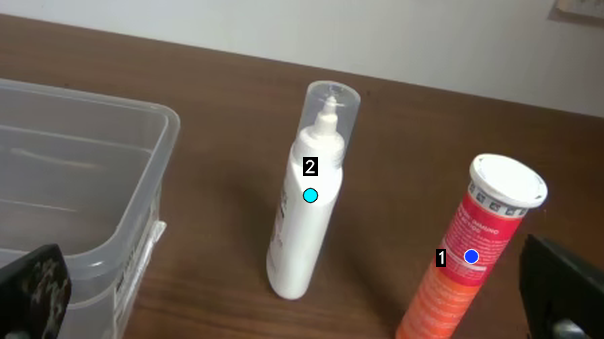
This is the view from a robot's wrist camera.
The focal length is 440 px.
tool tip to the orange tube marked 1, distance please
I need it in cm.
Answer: 15.8 centimetres
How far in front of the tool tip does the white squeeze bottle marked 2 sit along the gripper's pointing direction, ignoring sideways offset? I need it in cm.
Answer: 12.4 centimetres
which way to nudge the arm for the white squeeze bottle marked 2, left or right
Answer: right
